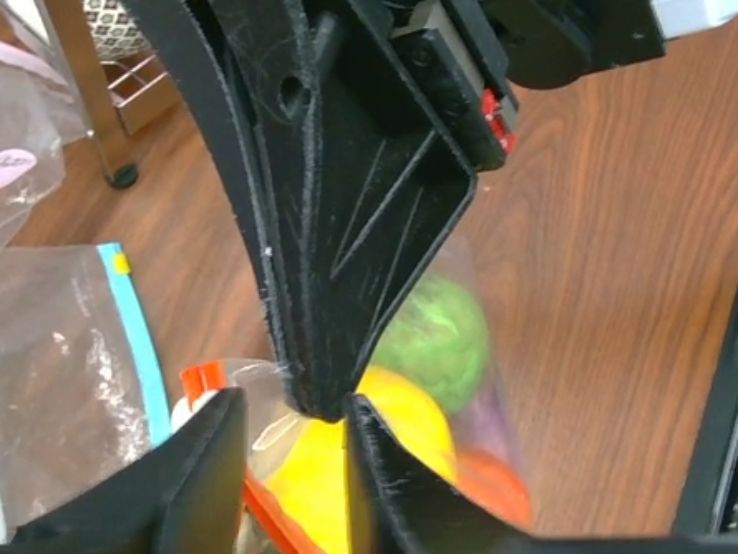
Estimate depth: the spot at pixel (228, 478).
(1) 111 millimeters
(2) 193 millimeters
1
Does the zipper at (287, 533) appear closer to the camera than the blue-green strip at (133, 334) in this picture?
(1) Yes
(2) No
1
Report the depth value at the spot at pixel (87, 471).
(1) 706 millimeters
(2) 373 millimeters
(3) 104 millimeters
(4) 197 millimeters
2
Does the spot at pixel (498, 234) appear closer to the camera than the spot at pixel (48, 55) in this picture?
(1) No
(2) Yes
1
Given 600 millimeters, is the spot at pixel (105, 337) nearer the camera than that?
(1) Yes
(2) No
1
What's the camera's distance to the spot at pixel (10, 80)?
(1) 404 millimeters
(2) 238 millimeters
(3) 685 millimeters
(4) 1162 millimeters
1
